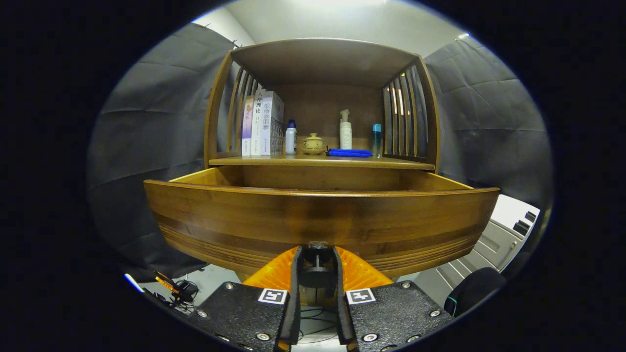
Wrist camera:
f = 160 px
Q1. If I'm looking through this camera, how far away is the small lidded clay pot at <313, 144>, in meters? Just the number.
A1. 0.523

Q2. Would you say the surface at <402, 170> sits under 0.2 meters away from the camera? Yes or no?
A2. no

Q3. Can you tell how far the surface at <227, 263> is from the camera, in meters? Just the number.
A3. 0.160

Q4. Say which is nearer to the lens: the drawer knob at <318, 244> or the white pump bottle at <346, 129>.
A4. drawer knob

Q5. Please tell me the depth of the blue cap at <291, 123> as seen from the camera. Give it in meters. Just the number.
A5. 0.511

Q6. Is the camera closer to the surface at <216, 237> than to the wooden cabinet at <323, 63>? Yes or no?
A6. yes

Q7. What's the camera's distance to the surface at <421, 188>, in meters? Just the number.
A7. 0.321

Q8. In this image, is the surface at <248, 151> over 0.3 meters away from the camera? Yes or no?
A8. yes

